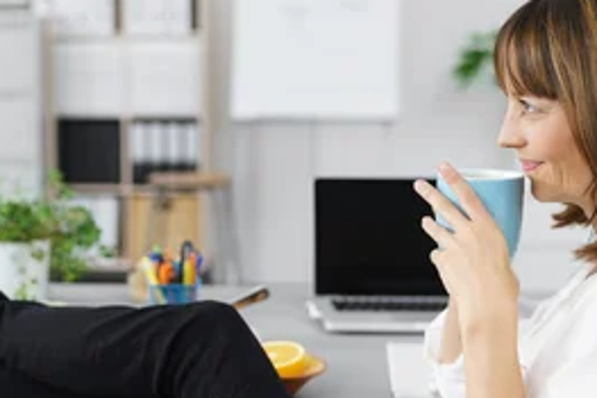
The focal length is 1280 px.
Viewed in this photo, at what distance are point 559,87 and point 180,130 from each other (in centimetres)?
451

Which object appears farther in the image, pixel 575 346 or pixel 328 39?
pixel 328 39

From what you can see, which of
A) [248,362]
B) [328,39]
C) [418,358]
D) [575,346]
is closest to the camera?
[575,346]

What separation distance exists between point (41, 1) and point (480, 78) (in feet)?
6.64

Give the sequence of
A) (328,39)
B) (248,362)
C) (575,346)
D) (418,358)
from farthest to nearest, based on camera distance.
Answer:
(328,39) > (418,358) > (248,362) > (575,346)

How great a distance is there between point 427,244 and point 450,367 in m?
0.74

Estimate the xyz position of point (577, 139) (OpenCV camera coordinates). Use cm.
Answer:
(24, -5, 116)

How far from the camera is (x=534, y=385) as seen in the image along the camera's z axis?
1.18 meters

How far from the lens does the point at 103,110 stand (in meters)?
5.60

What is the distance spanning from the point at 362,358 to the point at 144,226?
155 inches

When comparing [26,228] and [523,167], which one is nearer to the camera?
[523,167]

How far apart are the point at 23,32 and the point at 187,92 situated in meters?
0.75

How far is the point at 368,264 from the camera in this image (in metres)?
2.15

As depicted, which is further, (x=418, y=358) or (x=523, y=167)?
(x=418, y=358)

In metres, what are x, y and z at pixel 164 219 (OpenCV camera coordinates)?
(-0.59, 0.09, 5.62)

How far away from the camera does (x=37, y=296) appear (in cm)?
195

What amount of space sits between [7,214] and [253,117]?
3.58m

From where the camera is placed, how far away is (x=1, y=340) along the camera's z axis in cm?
149

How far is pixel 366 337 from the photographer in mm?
1909

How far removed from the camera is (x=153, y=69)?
5.55 m

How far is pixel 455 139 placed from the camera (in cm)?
596

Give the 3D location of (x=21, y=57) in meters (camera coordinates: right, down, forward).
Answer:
(-1.19, -0.61, 5.43)

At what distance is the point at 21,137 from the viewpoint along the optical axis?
18.0ft
